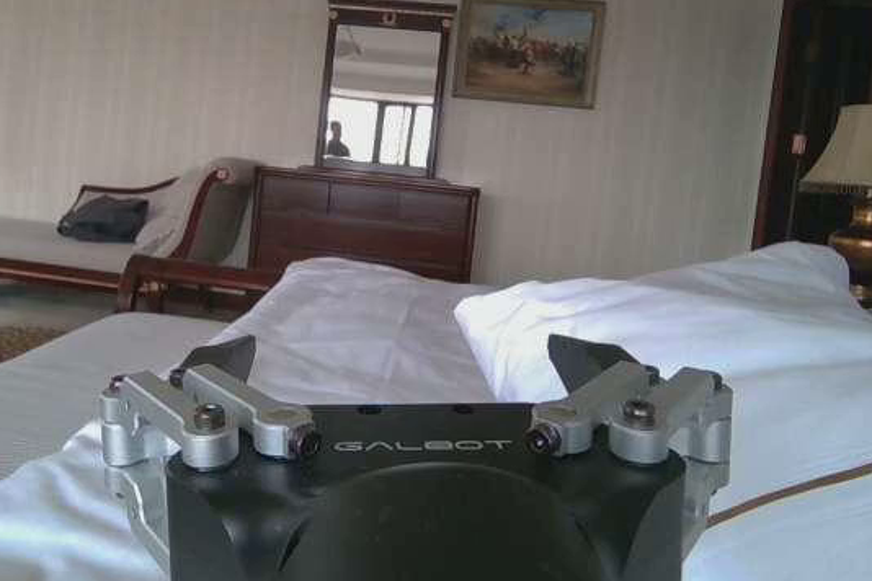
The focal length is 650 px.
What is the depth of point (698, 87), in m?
3.579
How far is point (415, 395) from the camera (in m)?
0.806
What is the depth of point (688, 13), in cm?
357.0
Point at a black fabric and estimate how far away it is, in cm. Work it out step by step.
Pixel: (106, 217)
Edge pixels: (63, 217), (144, 220)
Size in the image = √((144 - 63)² + (220 - 217)²) = 81 px
Physical size ≈ 43.7 cm
Distance from the camera = focal length · physical size / size in the image = 650 · 43.7 / 81 = 350.7 cm
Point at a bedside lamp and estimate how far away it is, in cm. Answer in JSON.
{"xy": [853, 160], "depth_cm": 224.3}
